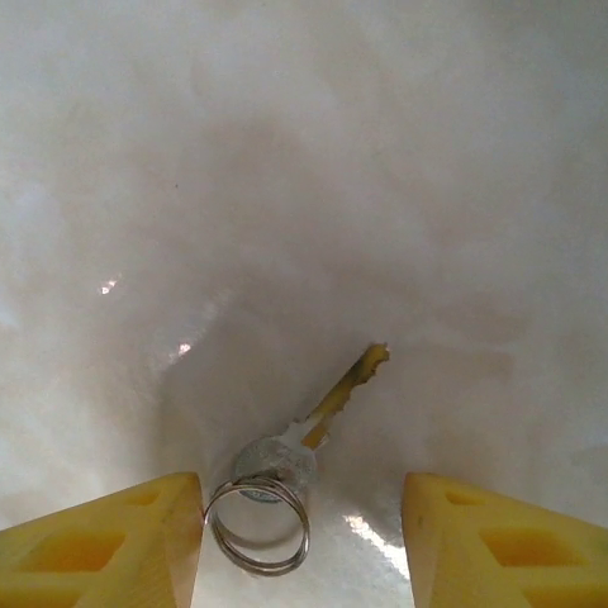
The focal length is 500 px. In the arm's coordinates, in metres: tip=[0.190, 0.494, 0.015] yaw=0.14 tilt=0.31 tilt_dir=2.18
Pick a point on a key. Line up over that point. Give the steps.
Key: at (326, 412)
Where the gripper would land: (303, 497)
Offset right in the picture: about 0.004 m
Offset up in the picture: about 0.017 m
Picture right, in the arm's axes = (cos(yaw), sin(yaw)) = (cos(0.14), sin(0.14)) = (0.990, 0.140)
Picture up, in the arm's axes = (-sin(yaw), cos(yaw)) = (-0.140, 0.990)
Move = offset right * picture right + offset up * picture up = 0.004 * (0.990, 0.140) + 0.017 * (-0.140, 0.990) = (0.002, 0.017) m
Goal = tip + move = (0.190, 0.494) + (0.002, 0.017) = (0.192, 0.511) m
Distance to move = sqrt(0.002^2 + 0.017^2) = 0.017 m
Lined up to begin with (within 0.02 m)? 0.017 < 0.02, so yes
